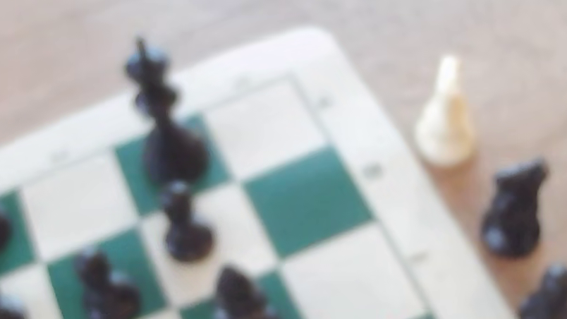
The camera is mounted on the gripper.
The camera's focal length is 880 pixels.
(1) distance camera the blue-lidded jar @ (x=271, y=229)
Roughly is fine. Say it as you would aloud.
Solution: no blue-lidded jar in this image
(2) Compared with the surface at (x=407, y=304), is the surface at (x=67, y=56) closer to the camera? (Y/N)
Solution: N
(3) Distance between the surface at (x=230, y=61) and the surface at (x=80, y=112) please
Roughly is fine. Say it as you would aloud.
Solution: fifty-seven millimetres
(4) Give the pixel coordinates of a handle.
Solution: not visible
